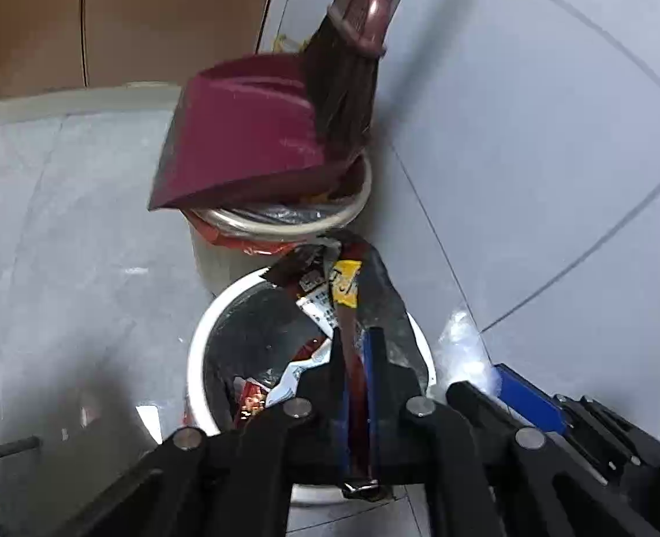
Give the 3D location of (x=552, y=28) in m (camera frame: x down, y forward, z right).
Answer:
(-0.212, 0.214, 0.195)

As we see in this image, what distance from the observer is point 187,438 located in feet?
0.229

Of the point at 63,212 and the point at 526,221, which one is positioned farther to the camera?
the point at 63,212

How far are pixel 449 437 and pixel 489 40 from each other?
1.244 ft

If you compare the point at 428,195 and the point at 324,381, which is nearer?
the point at 324,381

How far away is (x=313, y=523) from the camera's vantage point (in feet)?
1.499

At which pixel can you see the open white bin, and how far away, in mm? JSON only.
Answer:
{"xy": [201, 352], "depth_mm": 305}

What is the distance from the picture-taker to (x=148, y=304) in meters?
0.569

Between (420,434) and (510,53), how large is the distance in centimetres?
35.2

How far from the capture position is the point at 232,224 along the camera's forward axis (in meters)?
0.370

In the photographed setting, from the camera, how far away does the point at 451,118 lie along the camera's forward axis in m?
0.368

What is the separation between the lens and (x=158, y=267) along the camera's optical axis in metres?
0.610

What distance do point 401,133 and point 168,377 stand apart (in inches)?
20.52

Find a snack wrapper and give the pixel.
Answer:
(345, 283)

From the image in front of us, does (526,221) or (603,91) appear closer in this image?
(603,91)

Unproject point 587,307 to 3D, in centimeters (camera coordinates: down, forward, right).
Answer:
(3.6, 23.2, 20.7)

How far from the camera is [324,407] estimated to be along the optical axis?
0.087 m

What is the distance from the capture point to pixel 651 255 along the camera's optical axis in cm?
17.4

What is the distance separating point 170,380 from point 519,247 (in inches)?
20.90
